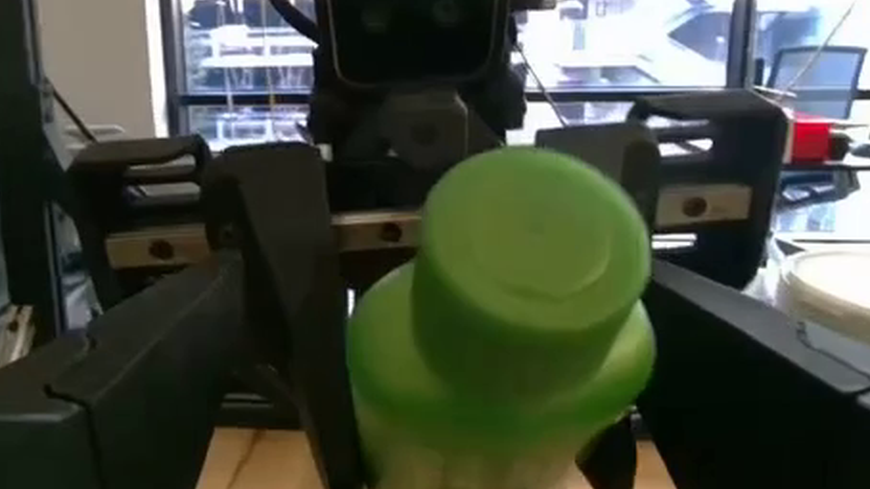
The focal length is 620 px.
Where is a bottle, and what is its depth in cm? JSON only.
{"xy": [503, 342], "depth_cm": 5.9}
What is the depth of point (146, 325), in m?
0.073
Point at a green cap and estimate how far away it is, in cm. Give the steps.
Position in the image: (533, 259)
Opposite edges: (524, 398), (537, 150)
Span in the image = sqrt((537 - 524)^2 + (398 - 150)^2) = 248 px
Actual span ≈ 2.6 cm
Depth = focal length * actual span / span in the image = 620 * 2.6 / 248 = 6.5 cm
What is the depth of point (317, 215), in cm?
13.6
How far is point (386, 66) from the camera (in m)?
0.172
